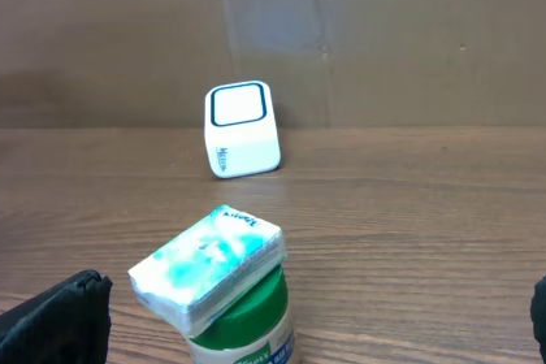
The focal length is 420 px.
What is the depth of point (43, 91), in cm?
78.1
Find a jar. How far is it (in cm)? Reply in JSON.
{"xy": [245, 347], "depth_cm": 23.4}
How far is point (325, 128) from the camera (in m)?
0.655
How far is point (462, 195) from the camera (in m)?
0.449
